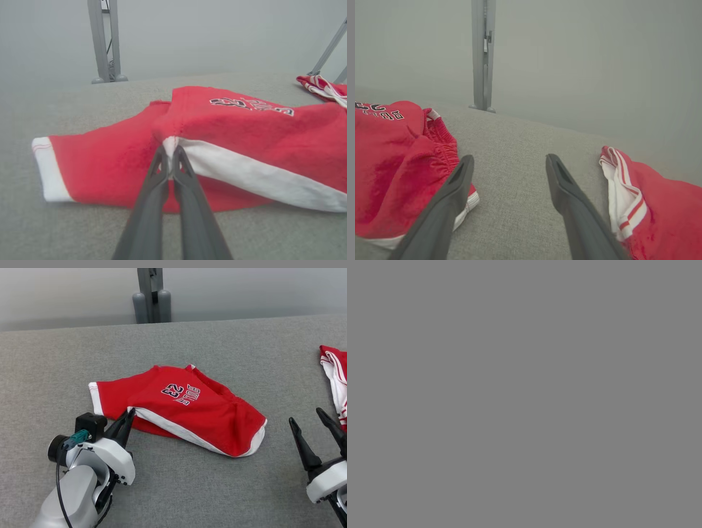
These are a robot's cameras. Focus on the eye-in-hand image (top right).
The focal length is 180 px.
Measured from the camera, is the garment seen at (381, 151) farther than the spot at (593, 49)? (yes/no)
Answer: no
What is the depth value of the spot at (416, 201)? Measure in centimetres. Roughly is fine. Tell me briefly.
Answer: Along the camera's viewing axis, the spot at (416, 201) is 14 centimetres out.
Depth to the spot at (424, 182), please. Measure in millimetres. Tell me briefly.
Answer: The spot at (424, 182) is at a depth of 149 millimetres.
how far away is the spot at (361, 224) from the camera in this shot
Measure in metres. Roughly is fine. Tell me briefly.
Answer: The estimated depth of the spot at (361, 224) from the camera is 0.11 metres.
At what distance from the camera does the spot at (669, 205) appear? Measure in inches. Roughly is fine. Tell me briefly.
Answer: In this image, the depth of the spot at (669, 205) is roughly 8 inches.
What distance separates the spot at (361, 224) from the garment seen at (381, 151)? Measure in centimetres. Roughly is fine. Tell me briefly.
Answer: The spot at (361, 224) and the garment seen at (381, 151) sit about 6 centimetres from each other.
